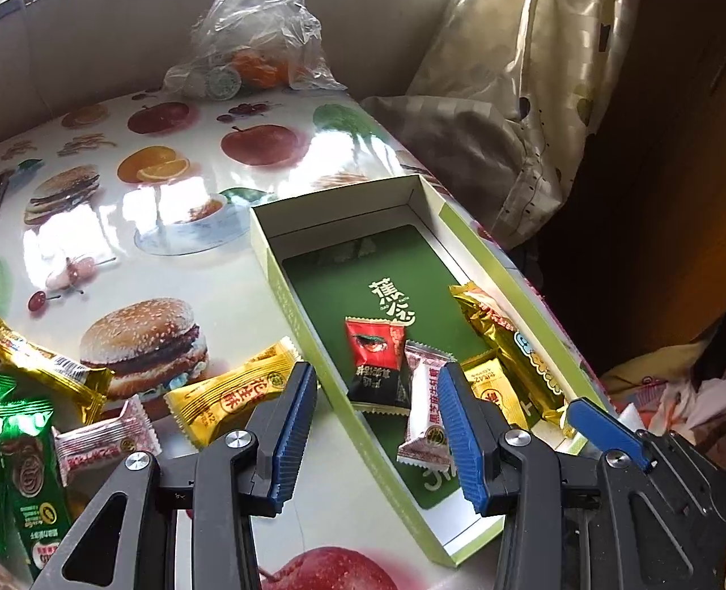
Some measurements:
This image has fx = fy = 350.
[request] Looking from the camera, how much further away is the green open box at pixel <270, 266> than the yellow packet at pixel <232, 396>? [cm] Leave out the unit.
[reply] 4.6
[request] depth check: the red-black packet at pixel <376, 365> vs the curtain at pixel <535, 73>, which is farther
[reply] curtain
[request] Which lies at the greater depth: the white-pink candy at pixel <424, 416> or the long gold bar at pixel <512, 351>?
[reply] long gold bar
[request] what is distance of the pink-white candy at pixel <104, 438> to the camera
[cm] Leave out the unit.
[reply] 13.4
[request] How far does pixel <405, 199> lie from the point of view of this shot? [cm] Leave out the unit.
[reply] 29.7
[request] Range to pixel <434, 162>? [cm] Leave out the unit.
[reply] 57.2
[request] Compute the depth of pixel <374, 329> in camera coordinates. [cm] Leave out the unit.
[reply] 22.3
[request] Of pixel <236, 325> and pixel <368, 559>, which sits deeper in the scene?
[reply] pixel <236, 325>
